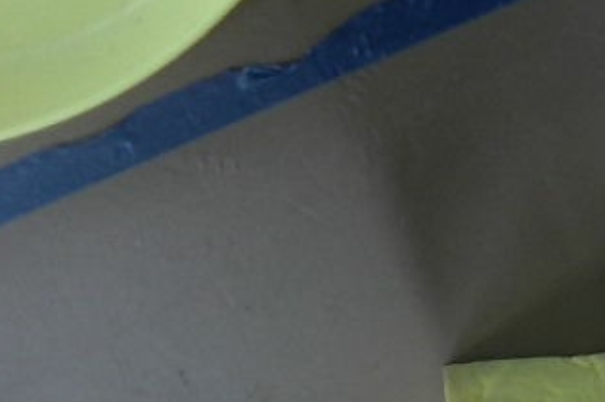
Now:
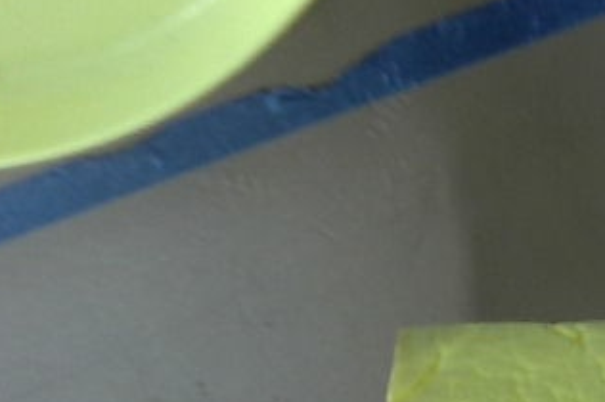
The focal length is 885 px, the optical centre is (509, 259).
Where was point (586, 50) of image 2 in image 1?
[557, 14]
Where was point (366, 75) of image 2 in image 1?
[335, 48]
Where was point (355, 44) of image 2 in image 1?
[322, 17]
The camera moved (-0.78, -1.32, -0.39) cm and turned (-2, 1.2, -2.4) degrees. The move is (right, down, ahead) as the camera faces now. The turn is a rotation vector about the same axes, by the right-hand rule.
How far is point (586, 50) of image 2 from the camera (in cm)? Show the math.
In image 1: (557, 14)
Lens distortion: small
Corrected for the turn = (557, 14) rotated by (2, -1.2, 2.4) degrees = (550, -17)
Parallax in y = -17 − 50 = -67 px
Pixels from centre = -17 − 259 = -276 px
Depth = (focal length × move down − pixels from centre × move ahead) ÷ parallax = (885 × (-1.32) − (-276) × (-0.39)) ÷ (-67) = (-1168.2 − 107.64) ÷ (-67) = -1275.84 ÷ (-67) = 19.0 cm
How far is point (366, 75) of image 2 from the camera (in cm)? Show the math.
In image 1: (335, 48)
Lens distortion: small
Corrected for the turn = (335, 48) rotated by (2, -1.2, 2.4) degrees = (324, 6)
Parallax in y = 6 − 75 = -69 px
Pixels from centre = 6 − 259 = -253 px
Depth = (focal length × move down − pixels from centre × move ahead) ÷ parallax = (885 × (-1.32) − (-253) × (-0.39)) ÷ (-69) = (-1168.2 − 98.67) ÷ (-69) = -1266.87 ÷ (-69) = 18.4 cm
